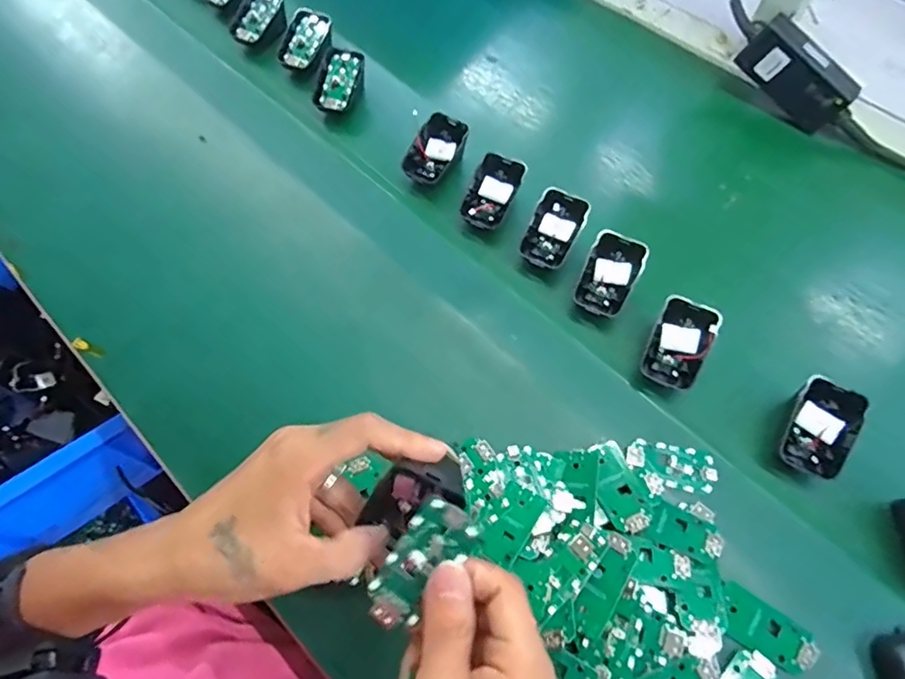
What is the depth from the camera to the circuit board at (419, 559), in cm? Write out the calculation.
Edges: (465, 509), (378, 624)
Actual span parallel to the image plane ≈ 7.0 cm
Span in pixels = √((465 - 378)² + (624 - 509)²) = 144 px
Focal length ≈ 520 px
Depth = focal length × actual span / span in pixels = 520 × 7.0 / 144 = 25.3 cm
